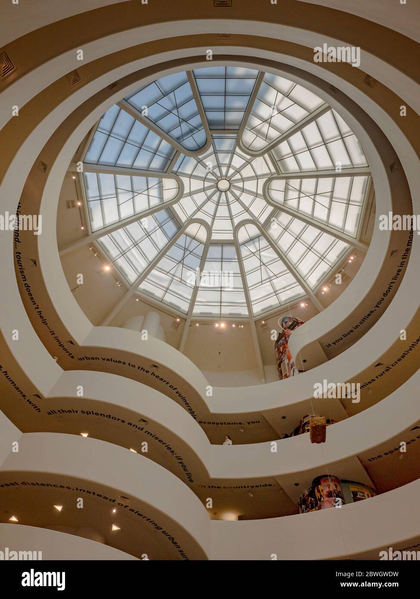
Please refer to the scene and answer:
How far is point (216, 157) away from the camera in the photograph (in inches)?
845

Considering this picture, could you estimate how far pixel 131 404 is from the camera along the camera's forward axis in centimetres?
1567

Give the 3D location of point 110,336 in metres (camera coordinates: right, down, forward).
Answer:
(-4.59, 1.70, 18.17)

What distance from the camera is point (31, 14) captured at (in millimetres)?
6758

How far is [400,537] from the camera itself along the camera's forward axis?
39.2ft

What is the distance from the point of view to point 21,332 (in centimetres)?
1400

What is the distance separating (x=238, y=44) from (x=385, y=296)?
12.4 metres

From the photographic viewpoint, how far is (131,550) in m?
14.7

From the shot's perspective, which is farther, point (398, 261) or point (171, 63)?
point (398, 261)

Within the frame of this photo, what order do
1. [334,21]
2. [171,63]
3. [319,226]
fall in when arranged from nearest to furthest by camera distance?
[334,21], [171,63], [319,226]

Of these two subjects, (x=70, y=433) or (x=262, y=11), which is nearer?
(x=262, y=11)

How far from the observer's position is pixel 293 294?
24.8 meters

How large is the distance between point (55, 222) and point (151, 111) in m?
6.82

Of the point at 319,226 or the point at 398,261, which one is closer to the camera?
the point at 398,261

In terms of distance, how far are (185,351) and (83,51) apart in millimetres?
19063

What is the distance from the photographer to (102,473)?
1287cm

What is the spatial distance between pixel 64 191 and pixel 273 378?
51.5ft

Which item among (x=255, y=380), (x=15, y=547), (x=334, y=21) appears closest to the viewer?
(x=334, y=21)

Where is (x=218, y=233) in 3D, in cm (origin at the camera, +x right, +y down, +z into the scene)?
(51, -406, 2434)

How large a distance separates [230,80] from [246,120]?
75.0 inches

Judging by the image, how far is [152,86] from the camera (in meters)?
16.8

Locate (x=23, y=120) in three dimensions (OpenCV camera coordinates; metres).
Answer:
(-4.85, -4.66, 10.22)
